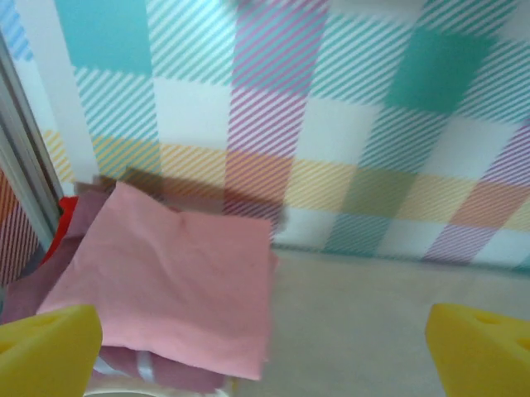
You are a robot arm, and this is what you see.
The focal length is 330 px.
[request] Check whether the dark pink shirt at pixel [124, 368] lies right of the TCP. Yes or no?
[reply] No.
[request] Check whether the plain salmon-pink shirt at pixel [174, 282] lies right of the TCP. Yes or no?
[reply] No.
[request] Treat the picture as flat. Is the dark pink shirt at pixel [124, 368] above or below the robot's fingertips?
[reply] Below.
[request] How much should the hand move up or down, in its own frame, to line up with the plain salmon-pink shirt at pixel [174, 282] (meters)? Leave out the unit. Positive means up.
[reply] -0.153
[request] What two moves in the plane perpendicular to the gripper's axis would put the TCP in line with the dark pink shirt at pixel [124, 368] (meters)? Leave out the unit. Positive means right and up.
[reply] [-0.127, -0.202]
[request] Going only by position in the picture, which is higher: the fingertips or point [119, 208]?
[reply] Point [119, 208].
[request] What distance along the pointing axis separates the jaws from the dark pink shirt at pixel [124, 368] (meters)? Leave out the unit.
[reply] 0.134
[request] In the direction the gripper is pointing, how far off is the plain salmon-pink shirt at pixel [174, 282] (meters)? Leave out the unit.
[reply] 0.198
